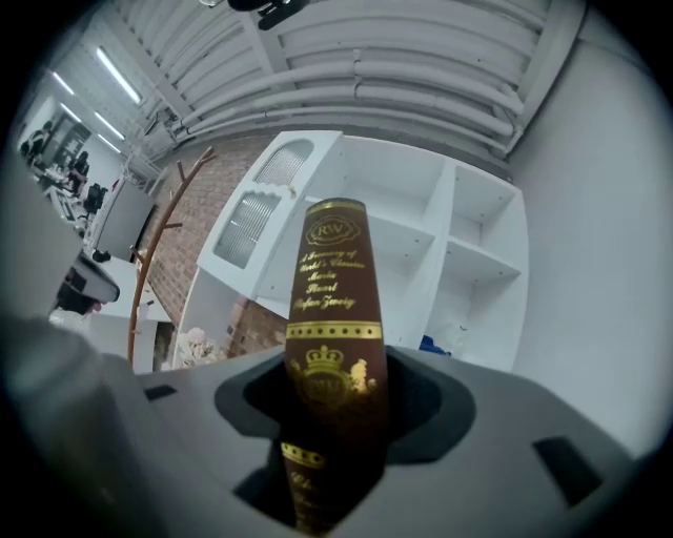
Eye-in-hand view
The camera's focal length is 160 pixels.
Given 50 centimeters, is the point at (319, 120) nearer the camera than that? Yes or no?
No.

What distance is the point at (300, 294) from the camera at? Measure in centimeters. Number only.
9.1

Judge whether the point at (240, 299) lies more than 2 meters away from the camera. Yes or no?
No.

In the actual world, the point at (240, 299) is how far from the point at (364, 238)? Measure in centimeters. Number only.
85.4

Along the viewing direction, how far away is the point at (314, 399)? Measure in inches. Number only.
2.6

